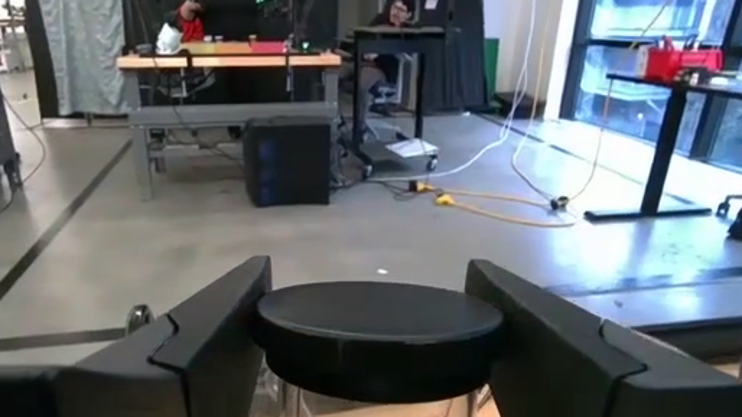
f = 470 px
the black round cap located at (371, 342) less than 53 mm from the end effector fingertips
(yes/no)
yes
